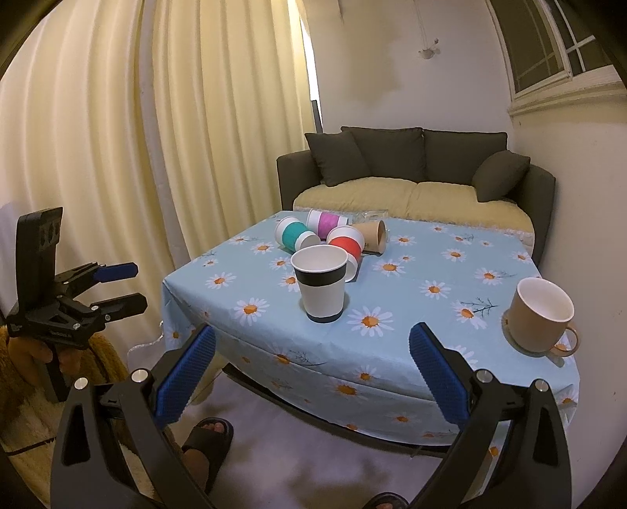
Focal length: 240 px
Which has more distance from the camera: the surface at (158,351) or the surface at (221,185)?
surface at (221,185)

Between the light blue daisy cloth at pixel (431,274) and the dark sofa at pixel (415,168), which is at greater depth?
dark sofa

depth check: the surface at (393,418) vs the surface at (414,166), which is farther
surface at (414,166)

How much is the distance from the light blue daisy cloth at pixel (431,274) to the dark sofa at pixel (415,168)? I need it in cm. Number only.
112.5

How far does the surface at (414,166) sit from the surface at (158,351)? I need it in cm. Number only.
168.2

State how much farther from the camera the surface at (410,131) is than the surface at (212,323). I need it in cm. Number only.
80.4

